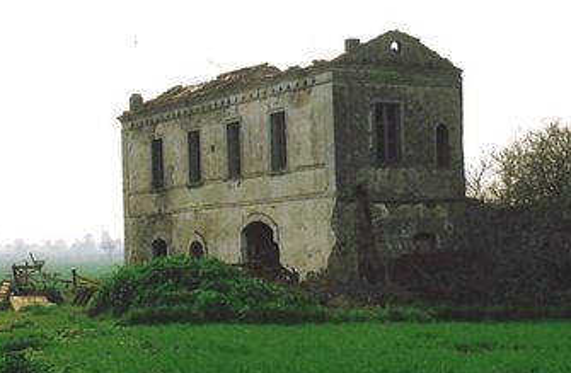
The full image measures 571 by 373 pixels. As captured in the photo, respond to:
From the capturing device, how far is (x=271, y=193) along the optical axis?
105 feet

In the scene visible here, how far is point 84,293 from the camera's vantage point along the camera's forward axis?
33.9m

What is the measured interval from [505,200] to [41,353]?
1788cm

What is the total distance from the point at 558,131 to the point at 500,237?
17.9ft

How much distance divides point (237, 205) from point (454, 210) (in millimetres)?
6737

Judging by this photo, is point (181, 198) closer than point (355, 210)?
No

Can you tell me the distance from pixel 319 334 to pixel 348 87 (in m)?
10.4

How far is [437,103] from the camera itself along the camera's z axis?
105 feet

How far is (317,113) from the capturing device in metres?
30.5

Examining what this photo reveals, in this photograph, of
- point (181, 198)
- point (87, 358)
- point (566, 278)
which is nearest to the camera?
point (87, 358)

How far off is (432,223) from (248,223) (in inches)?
226

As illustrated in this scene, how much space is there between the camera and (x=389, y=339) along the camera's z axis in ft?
65.9

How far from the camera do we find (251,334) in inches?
870

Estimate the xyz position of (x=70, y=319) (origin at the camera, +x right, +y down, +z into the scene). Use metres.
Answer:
(-5.38, 3.35, 27.62)

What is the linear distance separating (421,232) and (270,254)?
193 inches

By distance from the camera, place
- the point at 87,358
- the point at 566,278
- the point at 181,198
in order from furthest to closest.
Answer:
the point at 181,198, the point at 566,278, the point at 87,358

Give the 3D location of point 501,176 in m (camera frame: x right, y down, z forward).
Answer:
(6.88, -0.33, 33.92)

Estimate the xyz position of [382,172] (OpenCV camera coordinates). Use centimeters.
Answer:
(276, -39, 3054)

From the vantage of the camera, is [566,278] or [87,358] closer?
[87,358]

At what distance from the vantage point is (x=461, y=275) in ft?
96.9

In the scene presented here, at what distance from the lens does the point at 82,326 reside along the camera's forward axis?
25323 mm

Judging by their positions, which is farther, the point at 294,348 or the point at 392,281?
the point at 392,281

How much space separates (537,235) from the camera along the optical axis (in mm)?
30275
